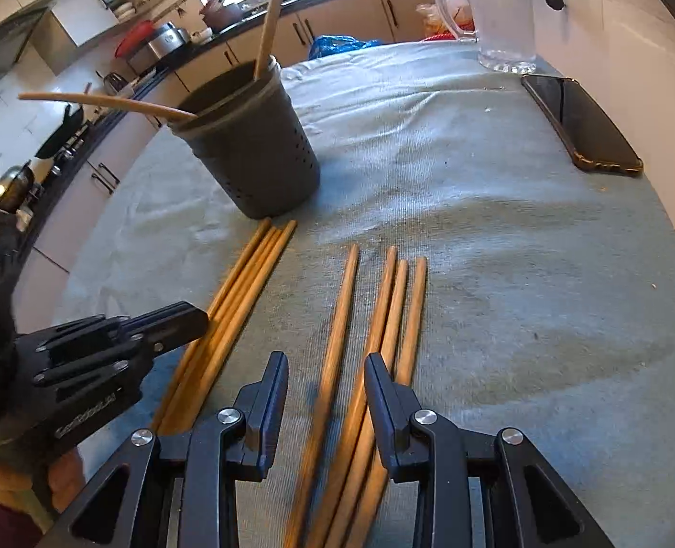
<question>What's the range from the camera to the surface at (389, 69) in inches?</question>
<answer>12.0 inches.</answer>
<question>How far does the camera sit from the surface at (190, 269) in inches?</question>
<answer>8.4 inches.</answer>
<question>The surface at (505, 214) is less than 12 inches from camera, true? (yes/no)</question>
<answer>Yes.</answer>
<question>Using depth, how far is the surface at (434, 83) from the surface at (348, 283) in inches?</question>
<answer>9.8 inches.</answer>
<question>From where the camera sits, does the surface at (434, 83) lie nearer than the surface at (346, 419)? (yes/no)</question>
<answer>No.</answer>
